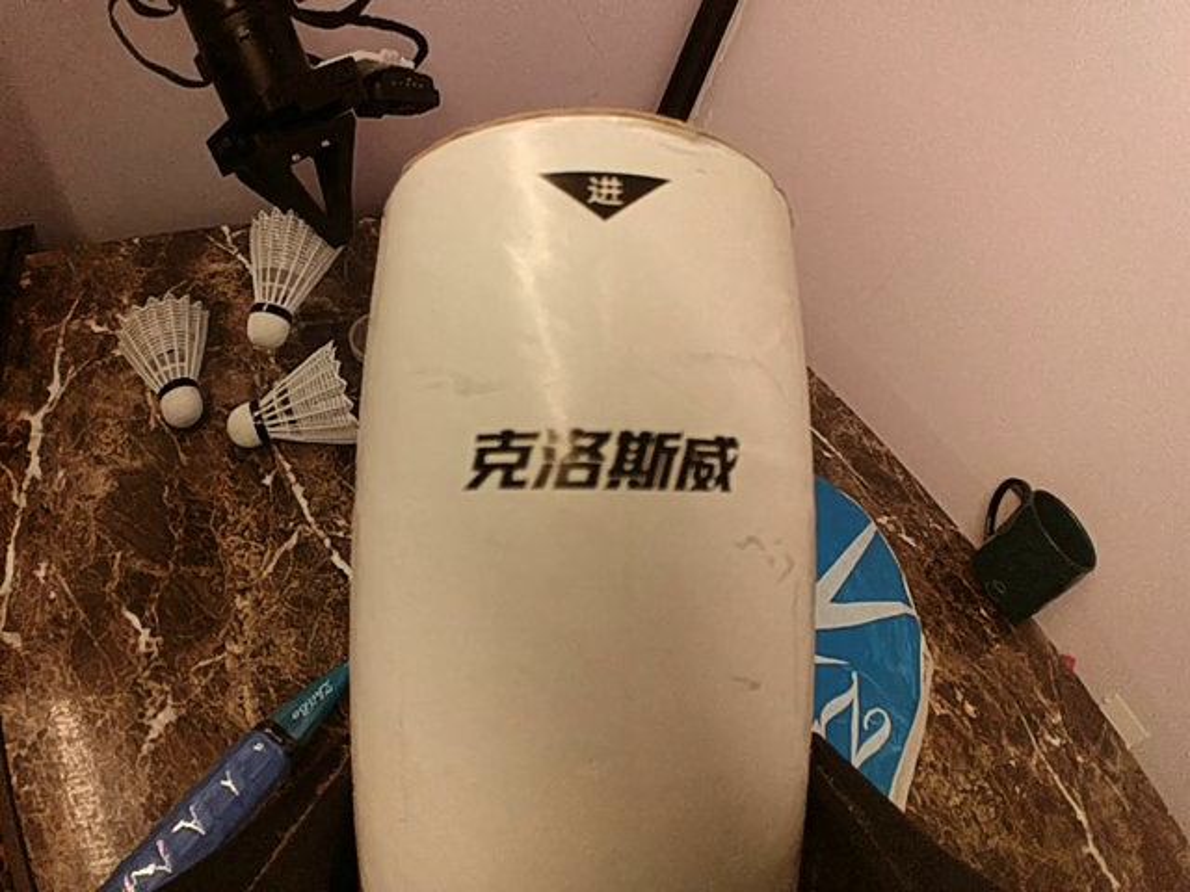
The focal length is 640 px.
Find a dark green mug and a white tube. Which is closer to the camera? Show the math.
Dark green mug: pixel (1038, 552), depth: about 41.9 cm
White tube: pixel (584, 627), depth: about 5.9 cm
Comparison: 5.9 < 41.9
Answer: white tube
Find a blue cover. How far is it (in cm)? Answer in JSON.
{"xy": [869, 660], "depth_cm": 35.5}
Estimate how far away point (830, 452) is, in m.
0.540
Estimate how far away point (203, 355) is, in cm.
38.3
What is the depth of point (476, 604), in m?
0.060
